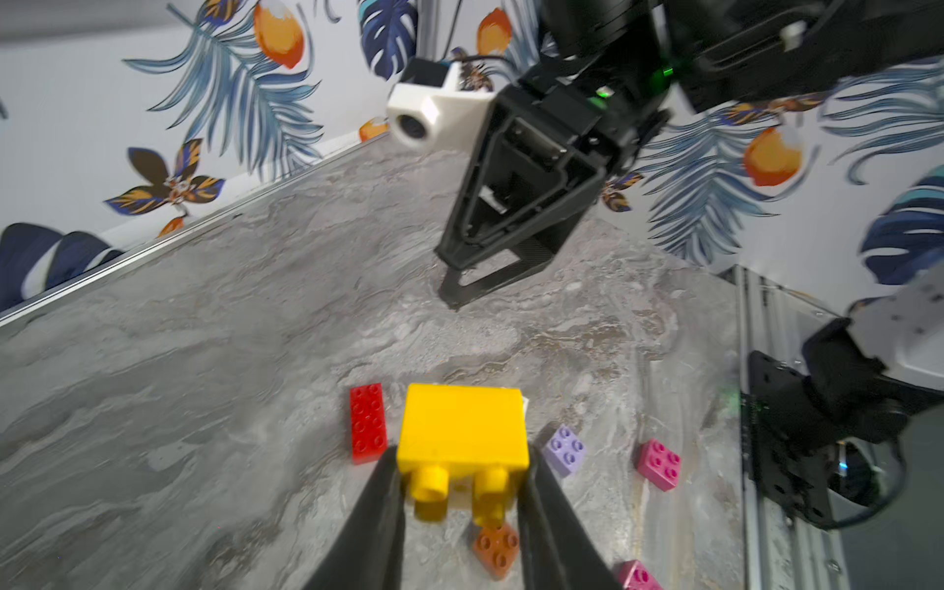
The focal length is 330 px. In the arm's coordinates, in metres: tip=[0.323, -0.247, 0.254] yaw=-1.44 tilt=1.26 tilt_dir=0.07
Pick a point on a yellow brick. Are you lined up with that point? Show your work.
Yellow brick: at (462, 434)
Going straight down, the gripper lands at: (465, 466)
Gap right in the picture ≈ -0.004 m
Gap up in the picture ≈ 0.002 m
Picture right, in the arm's axes = (cos(yaw), sin(yaw)) = (cos(-1.44), sin(-1.44)) = (0.130, -0.991)
Picture up, in the arm's axes = (-sin(yaw), cos(yaw)) = (0.991, 0.130)
Move = gap right × picture right + gap up × picture up = -0.004 × (0.130, -0.991) + 0.002 × (0.991, 0.130) = (0.001, 0.004) m
Target = tip + move = (0.323, -0.247) + (0.001, 0.004) = (0.324, -0.243) m
Distance to move = √(0.001² + 0.004²) = 0.004 m
Lined up (within 0.02 m)? 0.004 < 0.02, so yes
